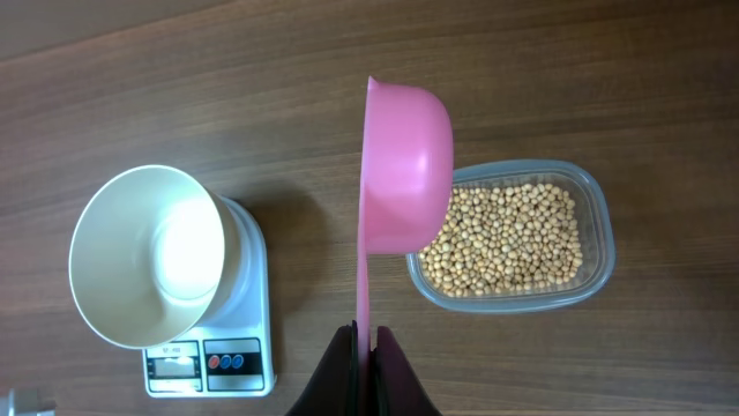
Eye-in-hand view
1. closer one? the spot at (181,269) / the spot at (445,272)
the spot at (445,272)
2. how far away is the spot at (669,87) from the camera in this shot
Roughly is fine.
approx. 362 millimeters
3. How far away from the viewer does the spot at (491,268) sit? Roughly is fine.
approx. 322 millimeters
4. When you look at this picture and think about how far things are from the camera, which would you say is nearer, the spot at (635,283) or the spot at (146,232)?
the spot at (635,283)
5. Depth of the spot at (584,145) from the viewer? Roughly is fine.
approx. 370 millimeters
